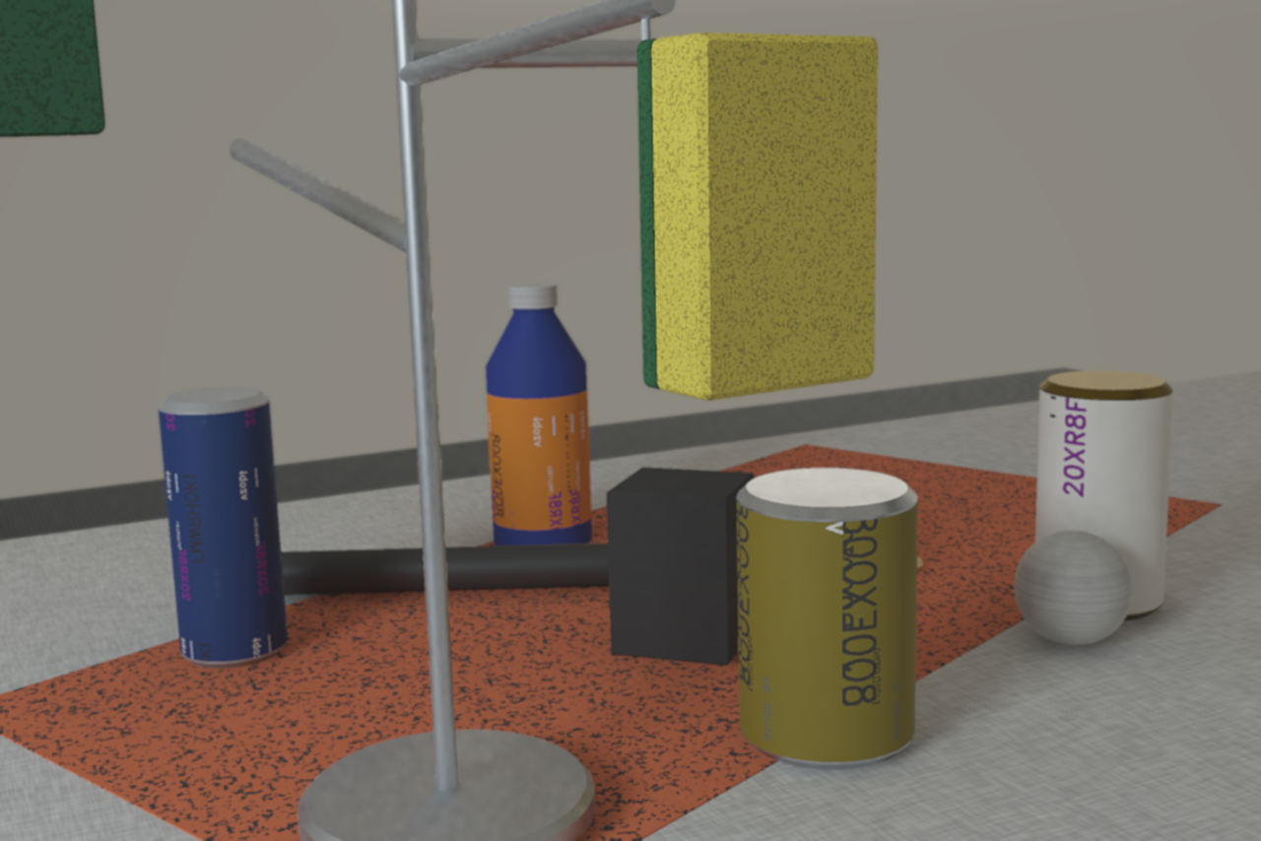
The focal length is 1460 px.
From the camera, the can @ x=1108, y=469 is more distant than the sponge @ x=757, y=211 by 0.357 m.
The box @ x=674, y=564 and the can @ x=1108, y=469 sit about 0.227 m from each other.
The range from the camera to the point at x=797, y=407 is 6.068 m.
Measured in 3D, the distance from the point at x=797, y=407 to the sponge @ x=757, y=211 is 5.725 m.
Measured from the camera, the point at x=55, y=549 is 0.950 m away.
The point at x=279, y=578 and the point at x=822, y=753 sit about 0.299 m from each other.
